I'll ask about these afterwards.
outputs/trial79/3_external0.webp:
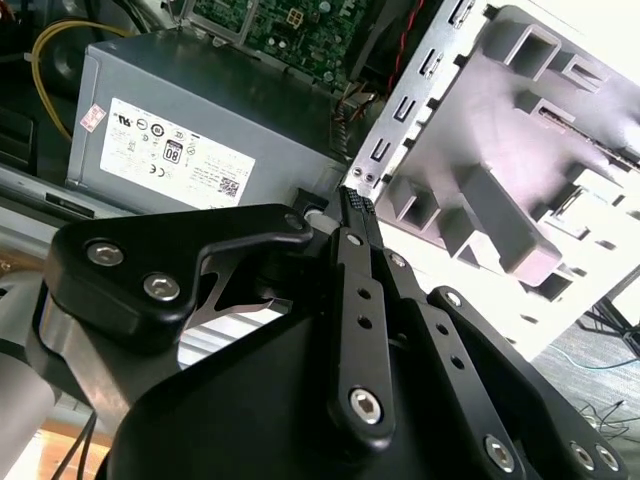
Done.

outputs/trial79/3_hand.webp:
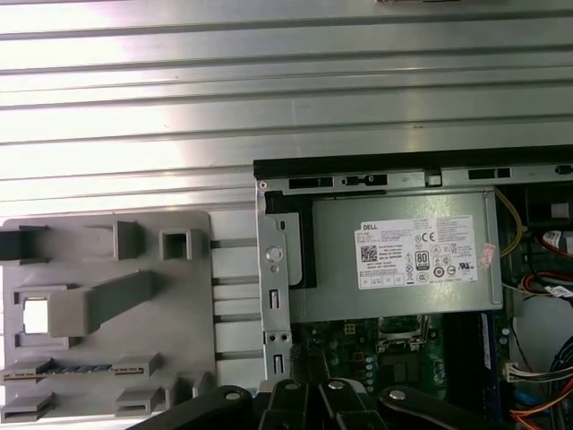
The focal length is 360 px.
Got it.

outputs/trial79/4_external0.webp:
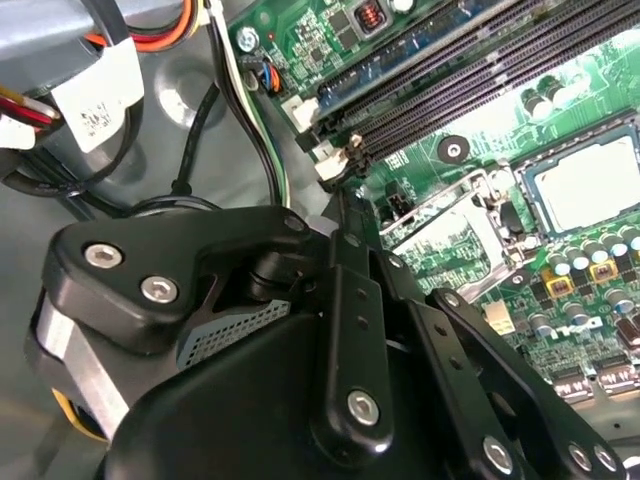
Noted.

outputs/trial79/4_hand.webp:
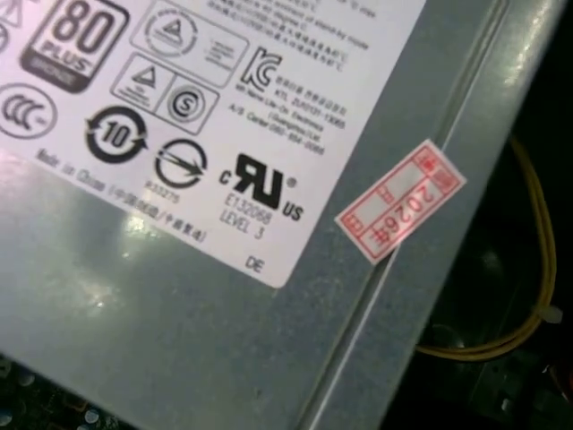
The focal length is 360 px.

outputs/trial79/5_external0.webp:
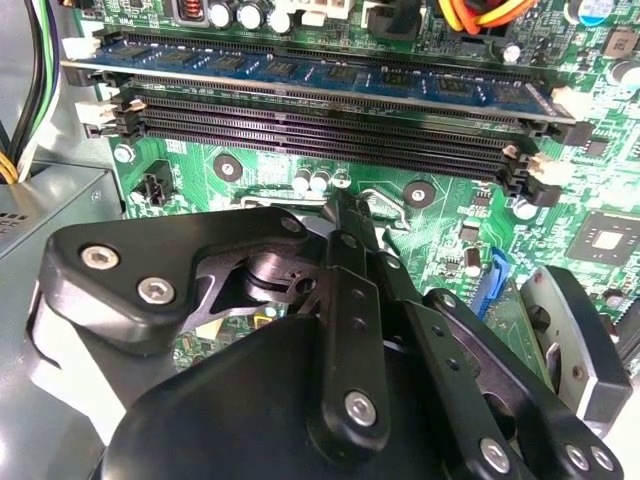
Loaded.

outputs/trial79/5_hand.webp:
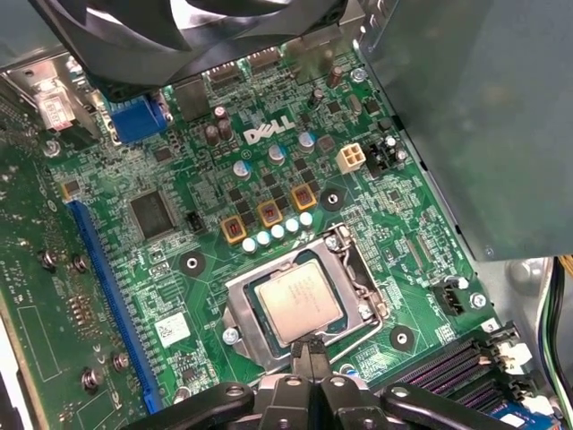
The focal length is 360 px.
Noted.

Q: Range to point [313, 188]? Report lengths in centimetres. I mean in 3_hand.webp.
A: 21.7 cm
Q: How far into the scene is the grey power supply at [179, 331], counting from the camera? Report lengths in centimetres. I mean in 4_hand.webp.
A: 3.8 cm
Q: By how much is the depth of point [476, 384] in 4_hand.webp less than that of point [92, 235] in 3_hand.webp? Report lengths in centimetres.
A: 18.9 cm
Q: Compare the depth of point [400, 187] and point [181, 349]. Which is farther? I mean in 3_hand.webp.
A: point [181, 349]
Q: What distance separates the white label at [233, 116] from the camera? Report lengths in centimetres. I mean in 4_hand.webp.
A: 4.2 cm
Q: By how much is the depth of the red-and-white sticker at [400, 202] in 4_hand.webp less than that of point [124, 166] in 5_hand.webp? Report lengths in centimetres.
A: 13.3 cm
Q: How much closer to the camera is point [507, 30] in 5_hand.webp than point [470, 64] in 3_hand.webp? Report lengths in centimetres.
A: 27.5 cm
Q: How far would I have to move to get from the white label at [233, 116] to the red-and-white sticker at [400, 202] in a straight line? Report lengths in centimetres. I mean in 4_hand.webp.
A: 2.2 cm
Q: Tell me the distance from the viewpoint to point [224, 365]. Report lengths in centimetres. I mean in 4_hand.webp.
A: 3.8 cm
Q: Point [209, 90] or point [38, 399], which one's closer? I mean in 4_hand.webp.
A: point [209, 90]
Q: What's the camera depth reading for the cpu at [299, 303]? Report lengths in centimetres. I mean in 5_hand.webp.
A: 16.4 cm
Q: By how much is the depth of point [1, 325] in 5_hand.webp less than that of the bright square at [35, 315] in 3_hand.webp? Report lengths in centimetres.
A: 26.5 cm
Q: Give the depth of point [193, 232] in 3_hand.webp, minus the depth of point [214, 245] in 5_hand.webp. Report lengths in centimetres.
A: 17.9 cm
